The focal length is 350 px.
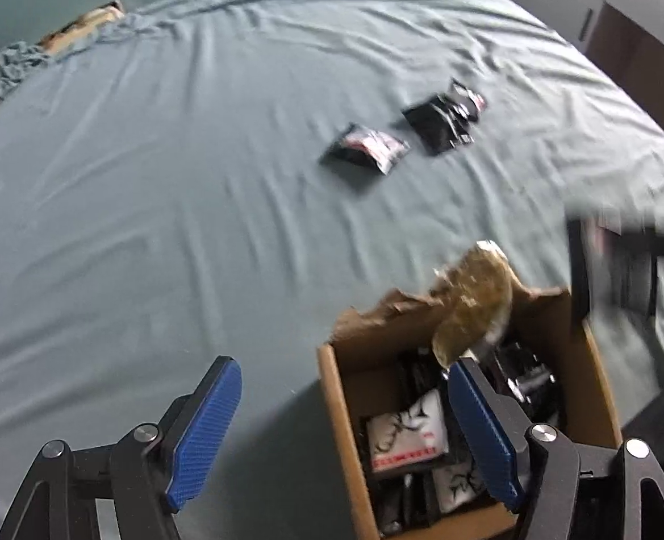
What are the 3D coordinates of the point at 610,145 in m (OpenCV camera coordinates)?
(0.386, -0.175, 0.352)

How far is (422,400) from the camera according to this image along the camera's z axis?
0.192 m

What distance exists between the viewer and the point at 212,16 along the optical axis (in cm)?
54.4

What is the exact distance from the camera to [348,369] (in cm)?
22.4

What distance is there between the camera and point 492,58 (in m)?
0.431

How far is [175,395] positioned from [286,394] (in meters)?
0.085

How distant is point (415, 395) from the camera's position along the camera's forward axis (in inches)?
8.30

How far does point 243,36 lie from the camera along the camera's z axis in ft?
1.577

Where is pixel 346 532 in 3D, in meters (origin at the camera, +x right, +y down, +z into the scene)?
(0.008, 0.176, 0.187)

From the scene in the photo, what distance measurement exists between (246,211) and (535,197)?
287mm

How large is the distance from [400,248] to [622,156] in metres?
0.377

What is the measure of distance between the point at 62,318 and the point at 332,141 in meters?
0.324

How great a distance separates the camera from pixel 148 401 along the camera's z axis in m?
0.229

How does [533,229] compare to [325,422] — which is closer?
[325,422]

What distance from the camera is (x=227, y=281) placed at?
0.275 meters

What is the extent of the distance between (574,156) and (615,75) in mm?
1082

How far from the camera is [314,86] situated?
396mm

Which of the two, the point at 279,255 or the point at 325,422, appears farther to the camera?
the point at 279,255

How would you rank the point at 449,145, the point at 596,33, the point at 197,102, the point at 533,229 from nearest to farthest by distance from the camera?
the point at 533,229 < the point at 449,145 < the point at 197,102 < the point at 596,33

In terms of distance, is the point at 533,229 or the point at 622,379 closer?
the point at 622,379

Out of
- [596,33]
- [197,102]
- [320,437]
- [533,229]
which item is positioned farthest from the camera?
[596,33]

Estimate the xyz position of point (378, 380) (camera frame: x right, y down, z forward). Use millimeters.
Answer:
(32, 77, 234)

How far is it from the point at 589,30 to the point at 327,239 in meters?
1.249
